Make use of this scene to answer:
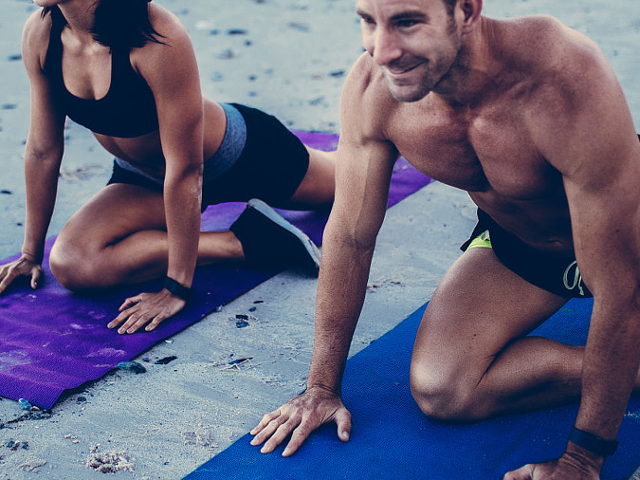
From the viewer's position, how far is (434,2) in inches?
93.9

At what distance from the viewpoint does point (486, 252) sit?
3.29 meters

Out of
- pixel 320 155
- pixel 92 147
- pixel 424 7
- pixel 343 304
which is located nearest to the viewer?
pixel 424 7

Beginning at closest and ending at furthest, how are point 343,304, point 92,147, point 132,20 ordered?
point 343,304 → point 132,20 → point 92,147

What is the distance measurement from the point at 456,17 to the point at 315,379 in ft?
4.10

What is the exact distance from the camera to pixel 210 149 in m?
4.04

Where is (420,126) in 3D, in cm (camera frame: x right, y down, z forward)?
(28, -32, 274)

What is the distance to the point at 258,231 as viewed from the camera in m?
4.12

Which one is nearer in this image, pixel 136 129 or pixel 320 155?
pixel 136 129

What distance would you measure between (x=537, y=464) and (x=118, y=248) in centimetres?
193

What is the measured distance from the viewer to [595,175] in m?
2.47

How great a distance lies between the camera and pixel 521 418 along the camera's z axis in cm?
316

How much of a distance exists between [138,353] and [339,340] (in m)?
0.92

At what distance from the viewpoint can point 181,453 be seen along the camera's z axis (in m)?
3.03

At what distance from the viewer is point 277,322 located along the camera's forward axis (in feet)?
12.4

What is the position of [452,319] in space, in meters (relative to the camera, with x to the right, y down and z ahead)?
(0.42, 0.25, 3.13)

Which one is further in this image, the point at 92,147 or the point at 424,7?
the point at 92,147

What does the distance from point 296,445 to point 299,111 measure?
122 inches

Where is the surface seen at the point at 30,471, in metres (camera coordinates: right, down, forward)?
(-0.90, 0.72, 2.95)

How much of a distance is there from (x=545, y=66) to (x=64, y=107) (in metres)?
2.04

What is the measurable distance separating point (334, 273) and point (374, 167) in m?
0.35

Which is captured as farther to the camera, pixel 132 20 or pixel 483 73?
pixel 132 20

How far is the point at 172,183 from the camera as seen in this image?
3673 millimetres
